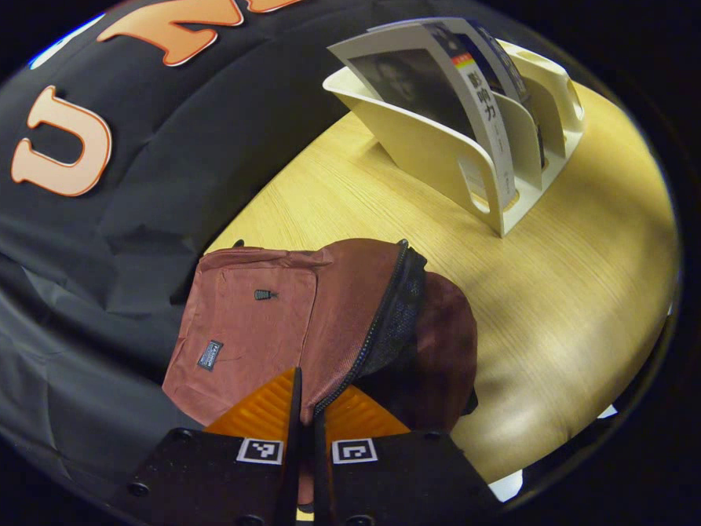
Tell me the distance from the camera to the maroon schoolbag located at column 263, row 327.
=> Looks like 28.6 centimeters.
What's the range from the camera to the black cloth wall located at column 114, row 217?
=> I'd say 42.6 centimeters.
Of the white bookshelf located at column 451, row 162 and pixel column 430, row 258, which sits deeper in the scene?
=> Farther: pixel column 430, row 258
Compute the depth of pixel column 120, row 389 in camera coordinates.
=> Somewhere near 35.6 centimeters.
Camera distance of pixel column 483, row 319?
=> That's 23.5 centimeters.
So how far away from us is pixel column 96, row 327 in this picture?
=> 40.0 centimeters.
what depth is pixel column 165, row 289 at
=> 57.6 centimeters from the camera.
